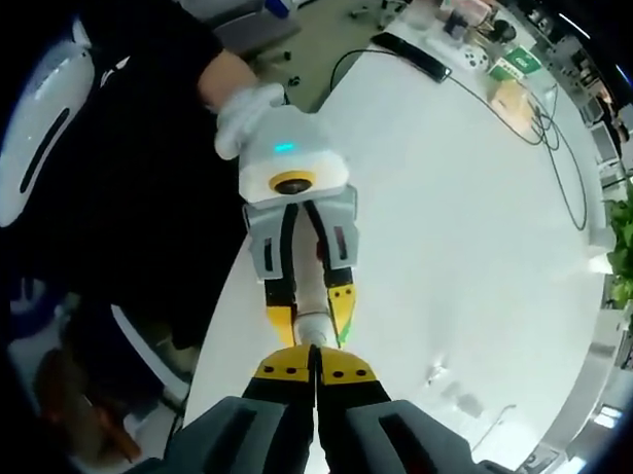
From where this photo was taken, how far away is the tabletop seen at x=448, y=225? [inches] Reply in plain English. Relative to the camera, the tabletop seen at x=448, y=225 sits at a depth of 9.7in.
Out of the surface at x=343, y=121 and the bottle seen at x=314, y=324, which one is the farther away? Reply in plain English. Of the surface at x=343, y=121 and the bottle seen at x=314, y=324, the more remote from the camera is the surface at x=343, y=121.
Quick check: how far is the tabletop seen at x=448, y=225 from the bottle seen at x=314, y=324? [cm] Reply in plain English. The distance of the tabletop seen at x=448, y=225 from the bottle seen at x=314, y=324 is about 21.3cm.
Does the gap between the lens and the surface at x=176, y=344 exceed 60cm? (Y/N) N.
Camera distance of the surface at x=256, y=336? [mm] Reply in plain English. Seen from the camera, the surface at x=256, y=336 lies at a depth of 225mm.
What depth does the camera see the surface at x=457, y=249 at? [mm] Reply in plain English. The camera sees the surface at x=457, y=249 at a depth of 243mm.
